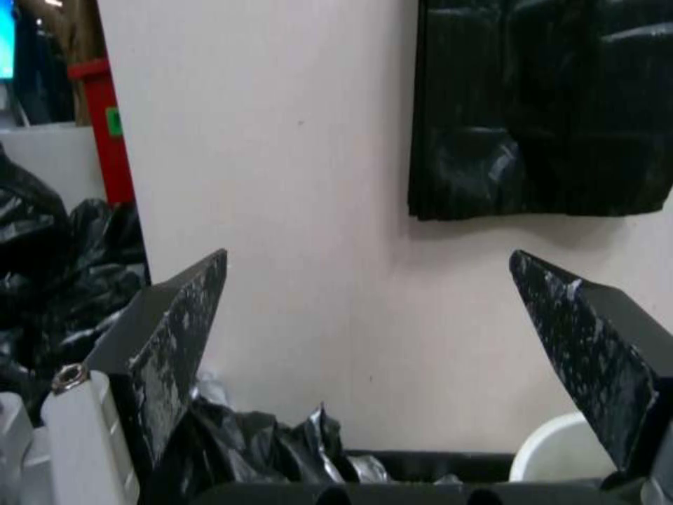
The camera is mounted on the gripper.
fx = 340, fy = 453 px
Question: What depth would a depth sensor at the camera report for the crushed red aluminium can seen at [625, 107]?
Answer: There isn't a crushed red aluminium can in this view.

